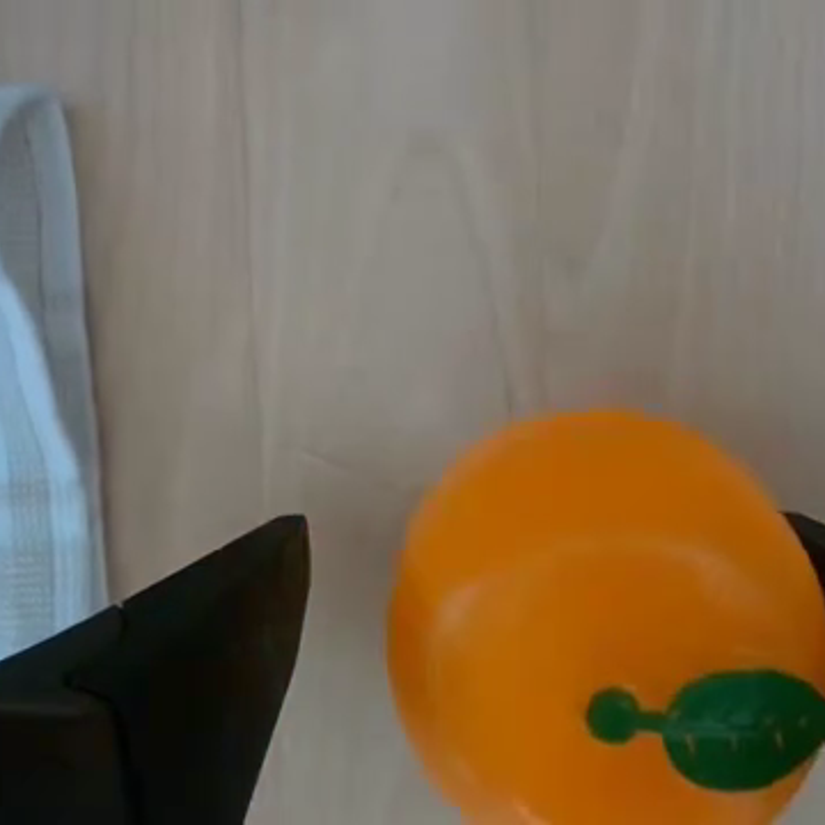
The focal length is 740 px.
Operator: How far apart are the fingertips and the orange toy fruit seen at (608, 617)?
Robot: 1.7 inches
